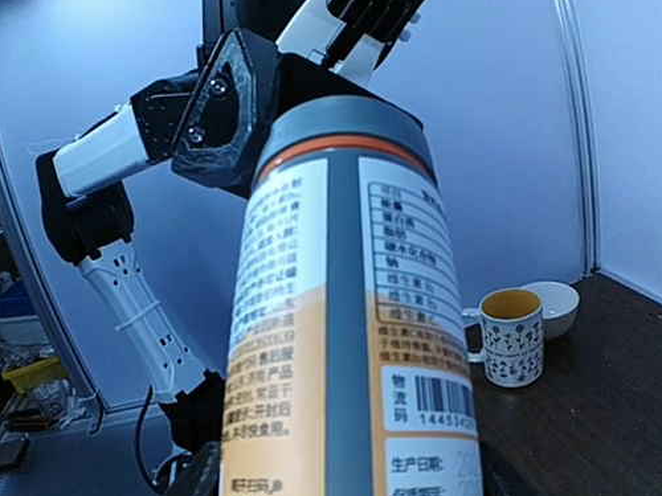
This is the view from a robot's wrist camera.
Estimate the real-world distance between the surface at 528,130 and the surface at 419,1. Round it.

26 inches

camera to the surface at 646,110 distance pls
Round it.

23 inches

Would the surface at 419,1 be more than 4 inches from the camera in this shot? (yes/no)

yes

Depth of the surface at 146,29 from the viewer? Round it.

22 inches

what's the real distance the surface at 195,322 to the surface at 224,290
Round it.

3 inches

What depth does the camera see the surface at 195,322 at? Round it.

29 inches

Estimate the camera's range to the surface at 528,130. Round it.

29 inches

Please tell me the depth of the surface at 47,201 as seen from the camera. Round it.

17 inches

